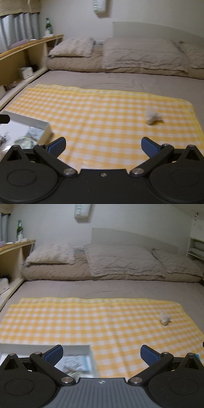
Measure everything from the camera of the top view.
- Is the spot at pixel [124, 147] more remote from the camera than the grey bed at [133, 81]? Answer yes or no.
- no
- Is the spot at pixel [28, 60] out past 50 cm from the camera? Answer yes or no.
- yes
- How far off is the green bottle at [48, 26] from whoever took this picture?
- 101.7 cm
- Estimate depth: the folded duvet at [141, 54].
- 81.6 cm
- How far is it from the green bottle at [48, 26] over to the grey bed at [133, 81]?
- 113.6 cm
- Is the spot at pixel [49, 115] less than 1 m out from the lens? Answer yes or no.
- yes
